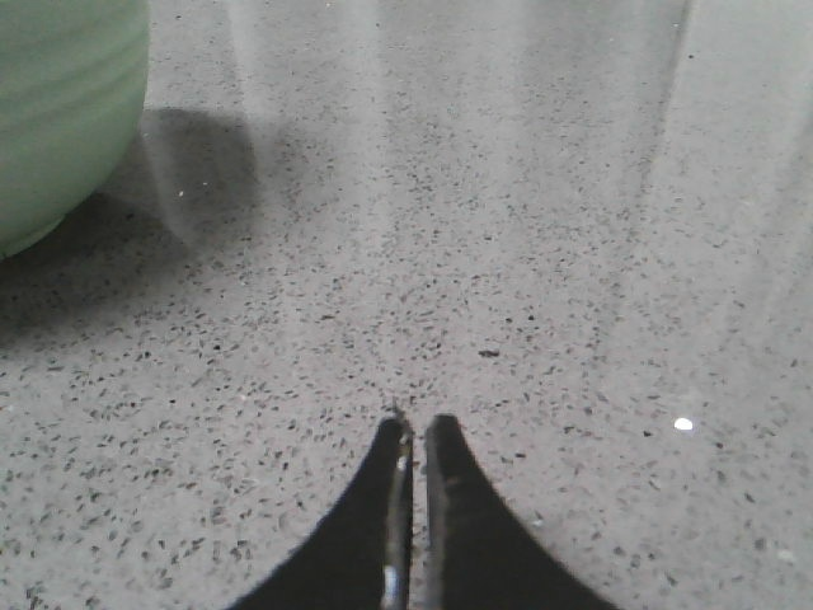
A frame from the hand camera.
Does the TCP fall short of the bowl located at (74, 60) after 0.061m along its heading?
Yes.

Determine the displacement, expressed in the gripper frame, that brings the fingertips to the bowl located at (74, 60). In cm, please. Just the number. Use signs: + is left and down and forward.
[9.7, -7.0, 9.6]

